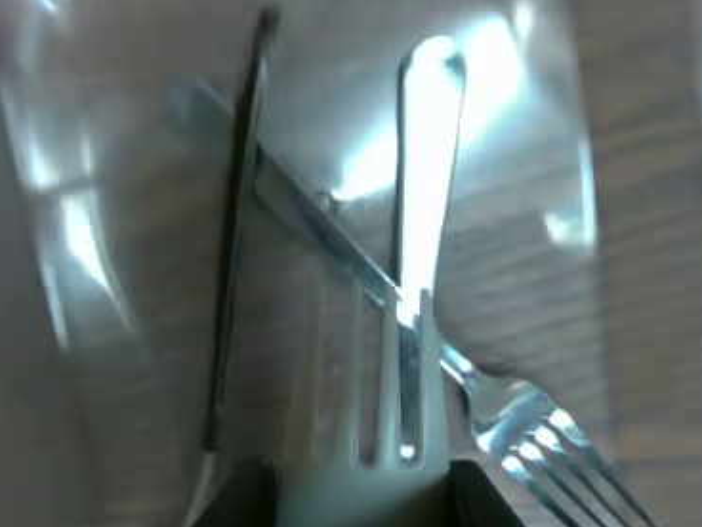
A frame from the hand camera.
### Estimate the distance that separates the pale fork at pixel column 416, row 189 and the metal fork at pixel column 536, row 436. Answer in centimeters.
8.7

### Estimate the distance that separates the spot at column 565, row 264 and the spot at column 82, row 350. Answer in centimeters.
14.6

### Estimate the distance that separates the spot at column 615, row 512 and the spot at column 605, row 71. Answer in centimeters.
14.0

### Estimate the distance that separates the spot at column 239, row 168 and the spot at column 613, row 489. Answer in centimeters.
15.5

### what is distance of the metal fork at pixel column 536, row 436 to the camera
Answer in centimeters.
19.4

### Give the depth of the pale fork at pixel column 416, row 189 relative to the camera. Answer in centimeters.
18.2

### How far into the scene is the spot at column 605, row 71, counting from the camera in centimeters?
18.0

